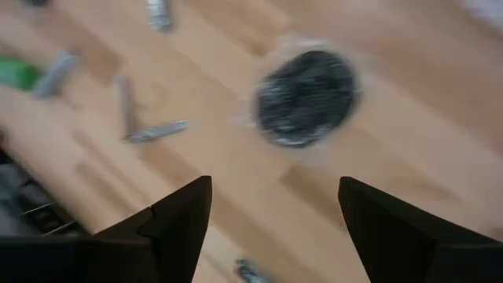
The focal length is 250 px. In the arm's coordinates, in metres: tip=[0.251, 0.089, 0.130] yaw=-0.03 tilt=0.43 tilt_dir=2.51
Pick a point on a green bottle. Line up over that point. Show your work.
Green bottle: at (20, 74)
Going straight down, the gripper lands at: (314, 145)
Error right in the image ~ -0.362 m
Error up in the image ~ 0.077 m
Image right, in the arm's axes = (cos(yaw), sin(yaw)) = (cos(-0.03), sin(-0.03)) = (1.000, -0.030)
Image up, in the arm's axes = (-sin(yaw), cos(yaw)) = (0.030, 1.000)
Move = error right * image right + error up * image up = -0.362 * (1.000, -0.030) + 0.077 * (0.030, 1.000) = (-0.360, 0.088) m
New position = tip + move = (0.251, 0.089) + (-0.360, 0.088) = (-0.109, 0.177) m
Length of the move = sqrt((-0.360)**2 + 0.088**2) = 0.371 m
Lined up before moving (within 0.02 m)? 0.371 >= 0.02, so no
